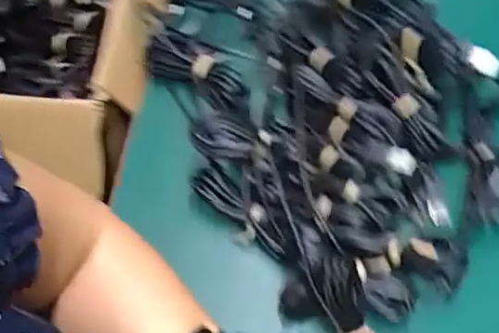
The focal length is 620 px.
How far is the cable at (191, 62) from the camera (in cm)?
46.8
